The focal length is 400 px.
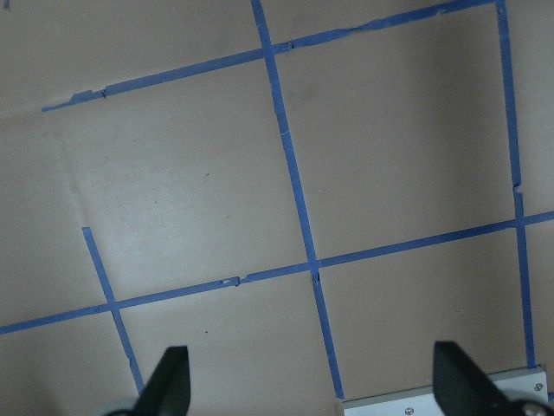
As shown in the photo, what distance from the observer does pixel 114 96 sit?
428 millimetres

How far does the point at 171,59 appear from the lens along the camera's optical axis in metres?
0.419

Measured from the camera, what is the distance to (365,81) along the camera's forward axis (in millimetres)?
423

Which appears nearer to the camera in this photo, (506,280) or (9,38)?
(9,38)

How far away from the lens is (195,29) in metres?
0.412

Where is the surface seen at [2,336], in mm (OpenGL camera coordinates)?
(-351, -164, -498)

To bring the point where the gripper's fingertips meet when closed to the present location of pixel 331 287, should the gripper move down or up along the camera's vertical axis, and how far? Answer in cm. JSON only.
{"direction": "down", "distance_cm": 3.8}

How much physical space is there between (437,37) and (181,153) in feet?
0.974

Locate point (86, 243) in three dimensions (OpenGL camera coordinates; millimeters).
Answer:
(-229, -45, -468)

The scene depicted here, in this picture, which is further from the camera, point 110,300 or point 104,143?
point 110,300

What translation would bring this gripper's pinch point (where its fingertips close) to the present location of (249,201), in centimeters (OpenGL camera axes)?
(-4.7, 6.4, -29.5)

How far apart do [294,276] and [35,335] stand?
33.3cm

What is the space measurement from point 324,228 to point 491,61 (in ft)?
0.819

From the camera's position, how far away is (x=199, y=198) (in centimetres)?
45.4

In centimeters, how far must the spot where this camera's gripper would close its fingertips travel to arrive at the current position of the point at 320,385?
39.3

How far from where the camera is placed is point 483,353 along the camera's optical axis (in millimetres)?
499

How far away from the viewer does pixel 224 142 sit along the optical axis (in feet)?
1.441

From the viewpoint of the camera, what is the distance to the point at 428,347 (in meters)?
0.497

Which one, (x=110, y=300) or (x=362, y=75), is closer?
(x=362, y=75)

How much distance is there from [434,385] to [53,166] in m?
0.447

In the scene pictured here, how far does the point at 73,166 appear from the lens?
44.6 cm

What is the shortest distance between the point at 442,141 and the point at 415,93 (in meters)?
0.061

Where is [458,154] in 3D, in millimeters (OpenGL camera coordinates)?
(194, 56, -440)

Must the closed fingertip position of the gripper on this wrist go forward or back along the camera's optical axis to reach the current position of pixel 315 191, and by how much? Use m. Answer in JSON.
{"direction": "forward", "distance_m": 0.292}

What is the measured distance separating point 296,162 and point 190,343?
10.28 inches
